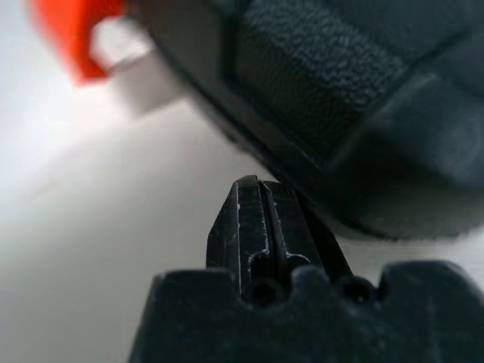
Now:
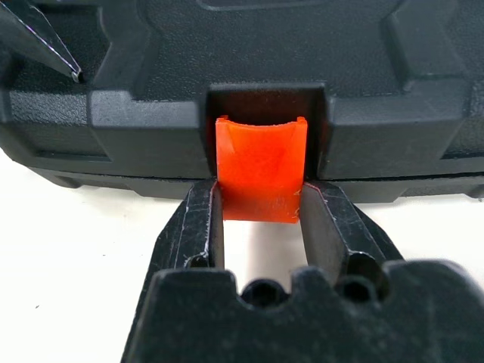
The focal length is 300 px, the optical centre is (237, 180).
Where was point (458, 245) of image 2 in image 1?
out of view
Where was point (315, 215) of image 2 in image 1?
moved
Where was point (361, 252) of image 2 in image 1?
on the gripper
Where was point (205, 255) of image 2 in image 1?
on the gripper
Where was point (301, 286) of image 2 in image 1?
on the gripper
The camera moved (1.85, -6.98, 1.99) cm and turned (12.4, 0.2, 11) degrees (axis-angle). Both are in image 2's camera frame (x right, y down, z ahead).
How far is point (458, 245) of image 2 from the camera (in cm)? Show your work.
Same point in image 1: out of view, so can't triangulate
Depth ≈ 12.5 cm
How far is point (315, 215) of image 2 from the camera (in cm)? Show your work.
Same point in image 1: it moved, so can't triangulate
Depth ≈ 9.3 cm
